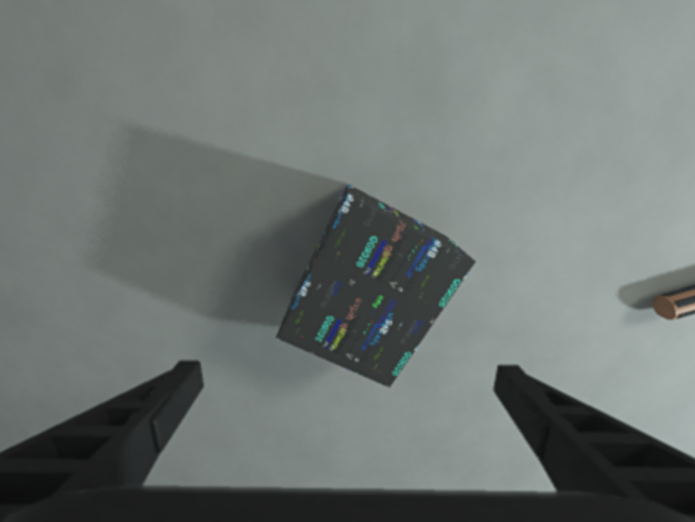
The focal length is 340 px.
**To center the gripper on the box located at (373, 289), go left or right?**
Right

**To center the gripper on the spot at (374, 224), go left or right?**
Right

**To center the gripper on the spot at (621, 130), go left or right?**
Right

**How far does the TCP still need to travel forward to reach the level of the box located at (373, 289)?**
9.7 cm

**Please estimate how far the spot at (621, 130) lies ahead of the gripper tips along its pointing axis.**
15.8 cm

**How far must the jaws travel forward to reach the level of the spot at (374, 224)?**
9.6 cm

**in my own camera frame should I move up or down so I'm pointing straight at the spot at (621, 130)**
Up

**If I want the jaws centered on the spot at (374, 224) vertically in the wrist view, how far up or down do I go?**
Up: 3.2 cm

